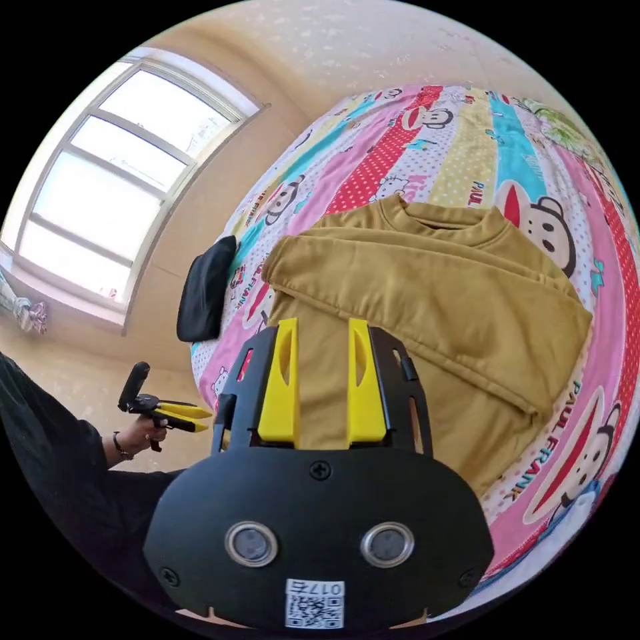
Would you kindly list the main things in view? Gripper, folded top, patterned bedding, window, dark item, person's arm
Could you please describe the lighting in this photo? Bright natural daylight
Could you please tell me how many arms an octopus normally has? An octopus normally has eight arms.
Depth reading at the point at (269, 214)? Roughly is fine. 694 mm or so.
What's the depth to the point at (206, 300)? Roughly is fine. 670 mm from the camera.
Find the distance between the point at (213, 211) and the camera. Roughly is fine. About 1274 mm from the camera.
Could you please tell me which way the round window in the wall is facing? The window is actually rectangular rather than round, and the photo doesn't show which way it faces.
